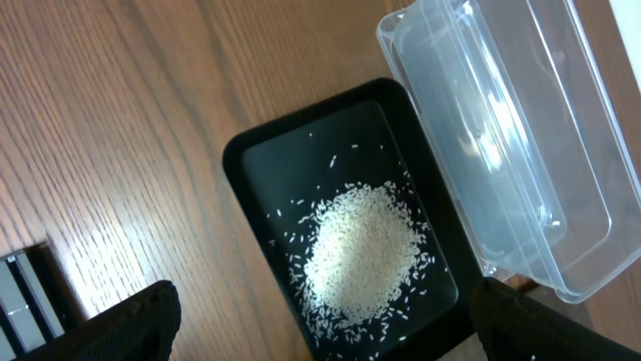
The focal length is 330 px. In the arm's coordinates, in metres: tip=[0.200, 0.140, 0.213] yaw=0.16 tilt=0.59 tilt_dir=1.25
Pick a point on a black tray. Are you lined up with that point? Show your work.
Black tray: at (276, 158)
Where the gripper would land: (253, 230)
Gap right in the image ≈ 0.021 m
Gap up in the image ≈ 0.068 m
Image right, in the arm's axes = (cos(yaw), sin(yaw)) = (cos(0.16), sin(0.16)) = (0.987, 0.159)
Image up, in the arm's axes = (-sin(yaw), cos(yaw)) = (-0.159, 0.987)
Move = gap right × image right + gap up × image up = 0.021 × (0.987, 0.159) + 0.068 × (-0.159, 0.987) = (0.010, 0.070) m
New position = tip + move = (0.200, 0.140) + (0.010, 0.070) = (0.210, 0.210) m
Distance to move = √(0.010² + 0.070²) = 0.071 m
Lined up (within 0.02 m)? 0.071 ≥ 0.02, so no
